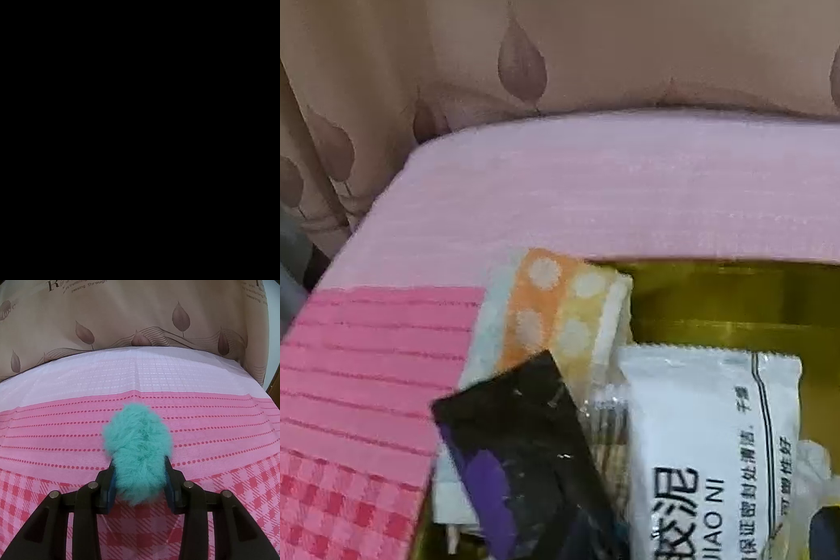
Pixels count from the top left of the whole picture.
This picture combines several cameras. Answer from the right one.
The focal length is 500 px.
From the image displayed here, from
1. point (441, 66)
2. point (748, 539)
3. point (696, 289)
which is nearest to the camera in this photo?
point (748, 539)

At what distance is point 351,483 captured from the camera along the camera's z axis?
0.823 feet

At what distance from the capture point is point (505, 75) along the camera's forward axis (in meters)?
0.45

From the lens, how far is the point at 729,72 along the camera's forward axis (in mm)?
358

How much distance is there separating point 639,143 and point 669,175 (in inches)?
2.20

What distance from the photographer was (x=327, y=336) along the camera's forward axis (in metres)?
0.35

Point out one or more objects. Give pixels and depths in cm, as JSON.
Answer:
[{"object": "orange dotted cloth", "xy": [552, 318], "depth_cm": 20.3}, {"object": "gold tin tray", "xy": [770, 301], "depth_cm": 21.8}, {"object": "white sealing-clay packet", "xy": [707, 535], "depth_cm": 10.1}]

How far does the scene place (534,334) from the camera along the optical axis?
197mm

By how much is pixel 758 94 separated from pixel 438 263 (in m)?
0.28

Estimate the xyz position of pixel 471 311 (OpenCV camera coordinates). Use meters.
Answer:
(-0.057, 0.018, 0.313)

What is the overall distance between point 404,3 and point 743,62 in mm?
329

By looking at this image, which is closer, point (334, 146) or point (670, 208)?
point (670, 208)

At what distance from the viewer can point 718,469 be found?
4.24 inches

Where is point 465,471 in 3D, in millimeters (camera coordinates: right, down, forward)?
(-34, 61, 155)

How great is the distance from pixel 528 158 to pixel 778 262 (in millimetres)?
273

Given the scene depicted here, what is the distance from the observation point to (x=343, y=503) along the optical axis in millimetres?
243

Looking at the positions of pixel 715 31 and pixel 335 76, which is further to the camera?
pixel 335 76

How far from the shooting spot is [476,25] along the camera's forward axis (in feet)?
1.38
